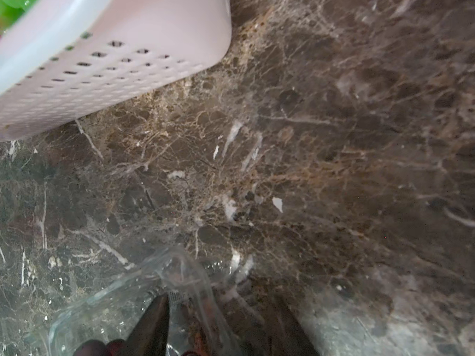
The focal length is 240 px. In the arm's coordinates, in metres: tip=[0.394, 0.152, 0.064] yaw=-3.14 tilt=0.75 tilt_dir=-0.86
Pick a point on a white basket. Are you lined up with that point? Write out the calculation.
White basket: at (129, 52)
Going straight down, the gripper lands at: (261, 270)
Offset right in the picture ≈ -0.029 m
Offset up in the picture ≈ 0.096 m
Picture right, in the arm's axes = (cos(yaw), sin(yaw)) = (cos(-3.14), sin(-3.14)) = (-1.000, -0.002)
Picture up, in the arm's axes = (-sin(yaw), cos(yaw)) = (0.002, -1.000)
Move = offset right · picture right + offset up · picture up = -0.029 · (-1.000, -0.002) + 0.096 · (0.002, -1.000) = (0.029, -0.096) m
Target = tip + move = (0.394, 0.152) + (0.029, -0.096) = (0.423, 0.056) m
Length of the move = √(0.029² + (-0.096)²) = 0.100 m
Lined up (within 0.02 m)? 0.100 ≥ 0.02, so no
